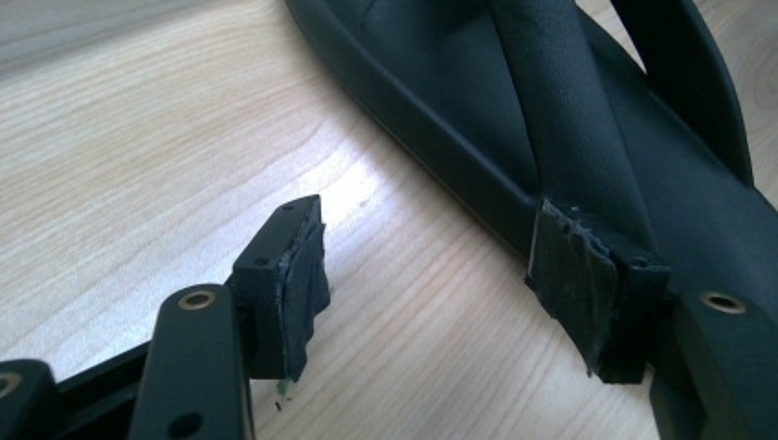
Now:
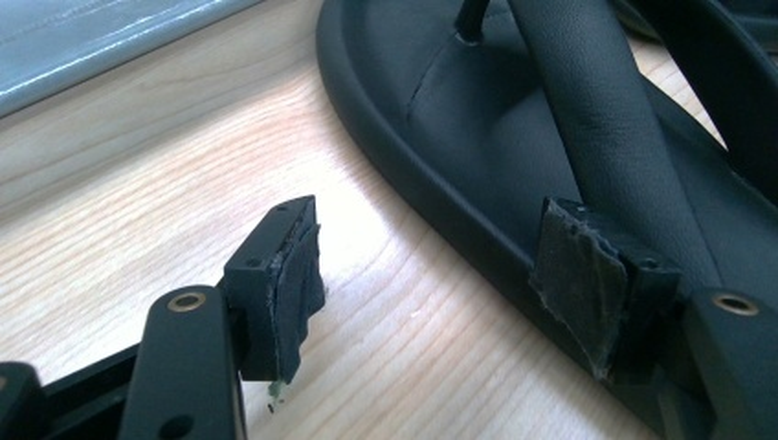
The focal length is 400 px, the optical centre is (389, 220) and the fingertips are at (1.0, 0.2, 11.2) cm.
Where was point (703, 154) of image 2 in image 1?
[625, 75]
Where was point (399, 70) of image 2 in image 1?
out of view
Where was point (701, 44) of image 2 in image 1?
out of view
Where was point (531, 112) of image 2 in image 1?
[476, 33]
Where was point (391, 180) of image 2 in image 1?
[350, 85]
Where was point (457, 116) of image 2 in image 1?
[409, 29]
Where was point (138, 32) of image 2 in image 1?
out of view
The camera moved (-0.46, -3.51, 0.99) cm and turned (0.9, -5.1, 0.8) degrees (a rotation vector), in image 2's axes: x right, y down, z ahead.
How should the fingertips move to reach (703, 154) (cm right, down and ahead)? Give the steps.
In image 1: (625, 75)
Lens distortion: small
Without the rotation = (625, 75) rotated by (-0.9, 5.1, -0.8) degrees = (672, 70)
Disparity in y = 70 - 154 = -84 px
Pixels from centre = 70 - 220 = -150 px
Depth = (focal length · move down - pixels from centre · move ahead) / disparity = (400 · (-3.51) - (-150) · 0.99) / (-84) = (-1404 - (-148.5)) / (-84) = -1255.5 / (-84) = 14.9 cm
Right of the camera ≈ 11.9 cm
Down from the camera ≈ -2.5 cm
From the fingertips = (right, down, depth) - fingertips = (11.9, -2.5, 14.9) - (1.0, 0.2, 11.2) = (10.9, -2.7, 3.7) cm
Is that point where the fingertips would close? no
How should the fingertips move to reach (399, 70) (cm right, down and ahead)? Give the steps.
In image 1: out of view, so can't triangulate
Depth ≈ 15.6 cm
Right of the camera = (x - centre x) · depth / focal length = (399 - 389) · 15.6 / 400 = 0.4 cm
Down from the camera = (y - centre y) · depth / focal length = (70 - 220) · 15.6 / 400 = -5.8 cm
From the fingertips = (right, down, depth) - fingertips = (0.4, -5.8, 15.6) - (1.0, 0.2, 11.2) = (-0.6, -6.0, 4.4) cm
Is that point where the fingertips would close? no
